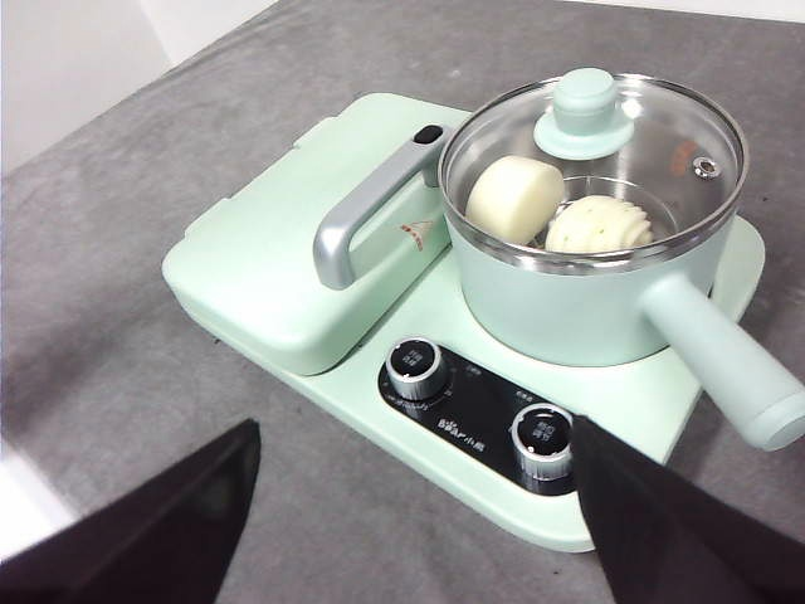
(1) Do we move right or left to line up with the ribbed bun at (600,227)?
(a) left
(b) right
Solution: (b) right
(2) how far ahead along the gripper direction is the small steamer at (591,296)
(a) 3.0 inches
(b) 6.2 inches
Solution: (b) 6.2 inches
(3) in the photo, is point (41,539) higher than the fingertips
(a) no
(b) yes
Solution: (a) no
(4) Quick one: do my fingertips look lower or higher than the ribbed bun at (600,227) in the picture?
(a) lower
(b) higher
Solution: (a) lower
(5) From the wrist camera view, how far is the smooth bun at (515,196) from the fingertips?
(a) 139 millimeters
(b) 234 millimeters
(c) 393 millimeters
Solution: (b) 234 millimeters
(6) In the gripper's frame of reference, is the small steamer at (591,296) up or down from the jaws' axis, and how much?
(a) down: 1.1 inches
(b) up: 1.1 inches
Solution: (a) down: 1.1 inches
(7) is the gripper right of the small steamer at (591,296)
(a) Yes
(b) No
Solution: (b) No
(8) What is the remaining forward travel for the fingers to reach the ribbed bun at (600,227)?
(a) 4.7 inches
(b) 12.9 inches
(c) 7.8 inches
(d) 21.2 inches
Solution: (c) 7.8 inches
